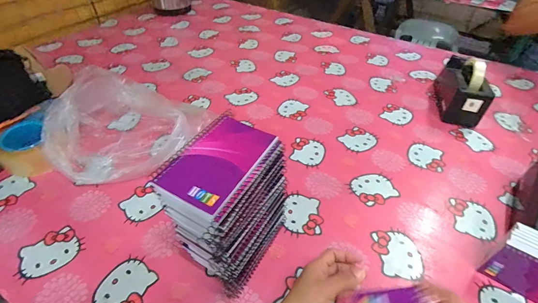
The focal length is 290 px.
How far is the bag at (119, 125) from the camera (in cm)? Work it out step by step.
Opposite edges: (42, 145), (216, 116)
True size ≈ 37.5 cm
Size in the image = √((216 - 42)² + (145 - 116)²) = 176 px
Distance = focal length · true size / size in the image = 290 · 37.5 / 176 = 61.8 cm
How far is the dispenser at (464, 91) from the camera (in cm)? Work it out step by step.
Opposite edges: (464, 57), (464, 127)
True size ≈ 17.4 cm
Size in the image = 127 - 57 = 70 px
Distance = focal length · true size / size in the image = 290 · 17.4 / 70 = 72.1 cm
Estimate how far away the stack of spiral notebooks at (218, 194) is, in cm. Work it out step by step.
Opposite edges: (180, 240), (282, 142)
True size ≈ 19.1 cm
Size in the image = √((282 - 180)² + (240 - 142)²) = 141 px
Distance = focal length · true size / size in the image = 290 · 19.1 / 141 = 39.3 cm
